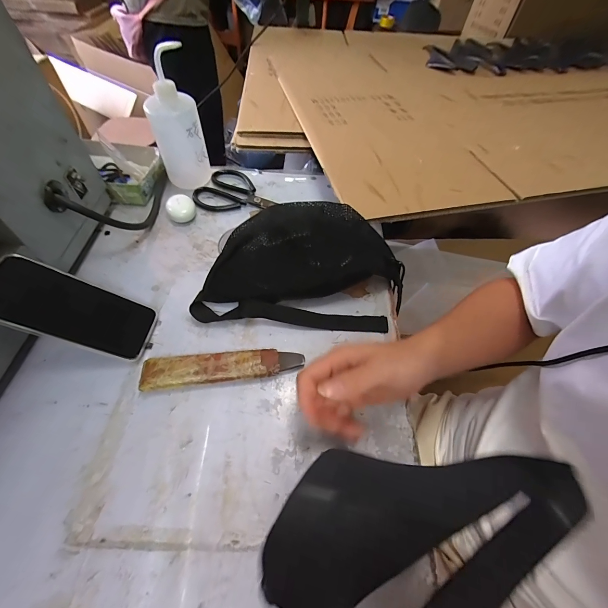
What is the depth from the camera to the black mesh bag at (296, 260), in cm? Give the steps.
Opposite edges: (214, 261), (405, 273)
Real size parallel to the image plane ≈ 26.0 cm
Size in the image = √((405 - 214)² + (273 - 261)²) = 191 px
Focal length ≈ 300 px
Distance from the camera = focal length · real size / size in the image = 300 · 26.0 / 191 = 40.8 cm
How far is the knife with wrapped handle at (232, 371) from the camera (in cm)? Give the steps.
Opposite edges: (139, 377), (304, 356)
Real size parallel to the image plane ≈ 20.1 cm
Size in the image = √((304 - 139)² + (377 - 356)²) = 166 px
Distance from the camera = focal length · real size / size in the image = 300 · 20.1 / 166 = 36.3 cm
